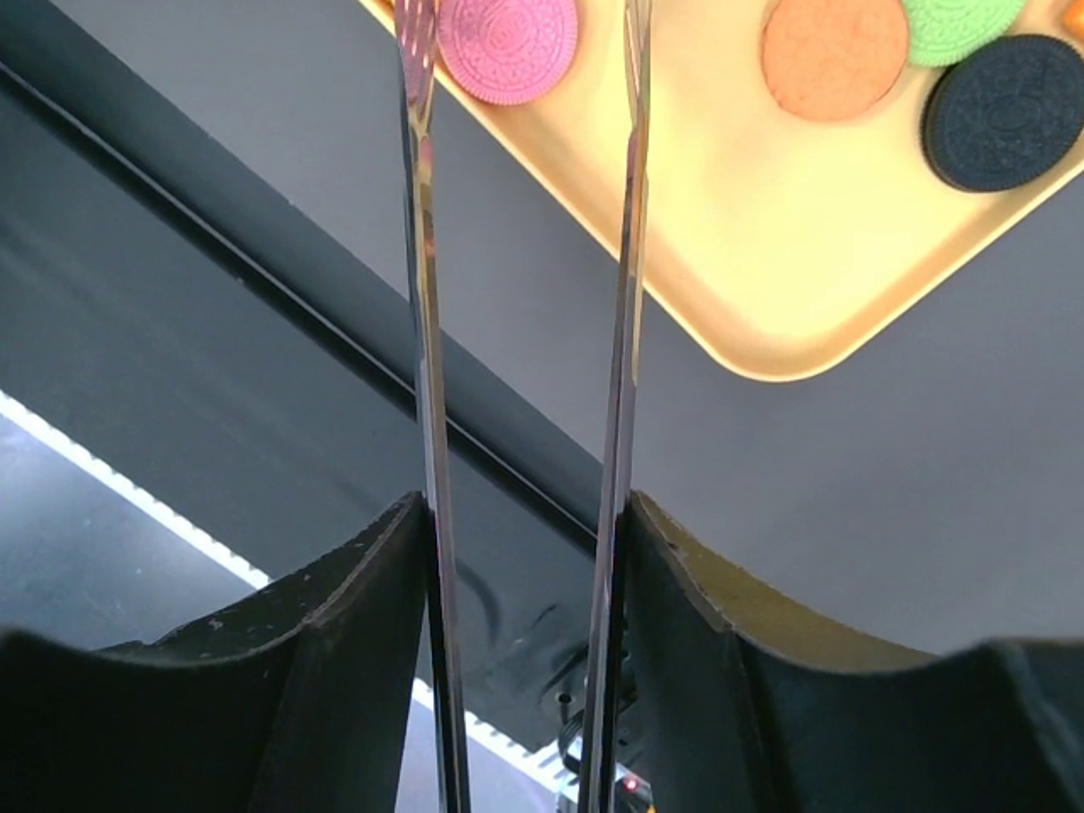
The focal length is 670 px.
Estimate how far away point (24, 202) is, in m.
0.26
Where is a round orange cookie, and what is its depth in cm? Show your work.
Pixel: (834, 55)
Opposite edges: (763, 60), (905, 60)
Apparent size = 905 - 763 = 142 px
Real size: about 4.2 cm
Distance from the camera = focal length * real size / apparent size = 670 * 4.2 / 142 = 19.8 cm
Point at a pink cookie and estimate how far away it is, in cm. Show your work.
Pixel: (505, 49)
Opposite edges: (441, 52), (573, 52)
Apparent size = 573 - 441 = 132 px
Real size: about 4.2 cm
Distance from the camera = focal length * real size / apparent size = 670 * 4.2 / 132 = 21.3 cm
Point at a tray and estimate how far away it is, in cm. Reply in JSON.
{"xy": [796, 232], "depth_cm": 23.7}
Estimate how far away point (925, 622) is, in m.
0.30
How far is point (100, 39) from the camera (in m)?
0.23
